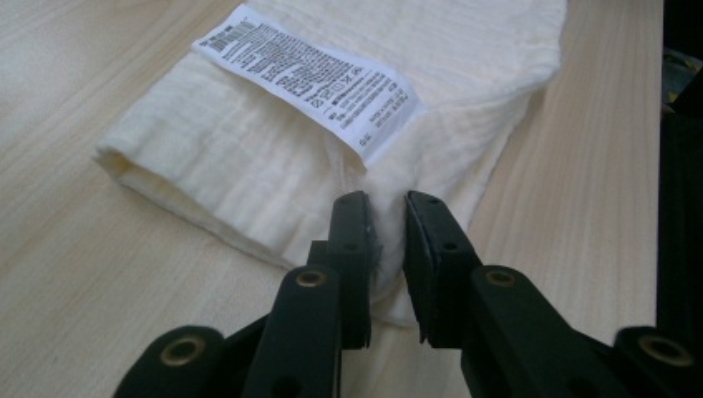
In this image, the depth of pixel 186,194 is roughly 108 mm.
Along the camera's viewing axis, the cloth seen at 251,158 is 107 mm out.
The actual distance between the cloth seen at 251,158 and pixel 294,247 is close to 30 mm.
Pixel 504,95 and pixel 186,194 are 124 mm apart.
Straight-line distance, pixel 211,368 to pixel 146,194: 87 mm.
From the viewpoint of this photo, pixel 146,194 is 122 mm away.
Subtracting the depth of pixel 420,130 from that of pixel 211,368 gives -63 mm.
